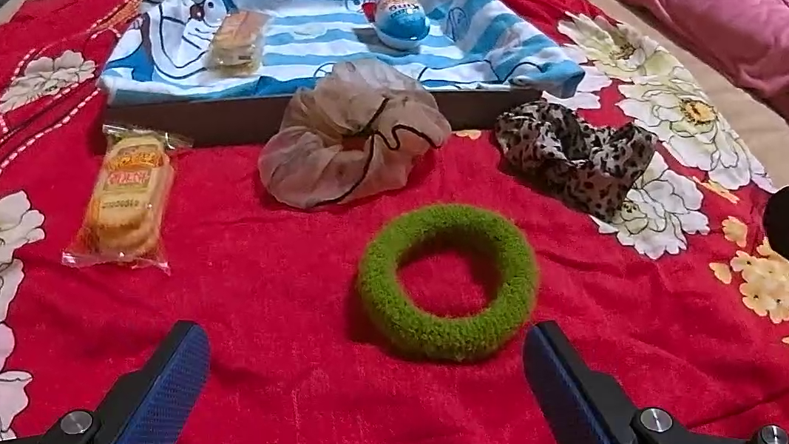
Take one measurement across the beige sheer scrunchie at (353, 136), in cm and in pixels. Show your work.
Actual size: about 8.2 cm
Edges: (294, 93), (399, 190)
Size in pixels = sqrt((399 - 294)^2 + (190 - 93)^2) = 143 px
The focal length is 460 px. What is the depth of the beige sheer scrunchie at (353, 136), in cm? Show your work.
Distance from the camera = focal length * actual size / size in pixels = 460 * 8.2 / 143 = 26.4 cm
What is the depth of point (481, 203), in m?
0.25
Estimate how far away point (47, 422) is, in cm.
13.8
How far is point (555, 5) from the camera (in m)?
0.48
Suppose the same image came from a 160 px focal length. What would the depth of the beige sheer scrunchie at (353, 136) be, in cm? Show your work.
Distance from the camera = focal length * actual size / size in pixels = 160 * 8.2 / 143 = 9.2 cm
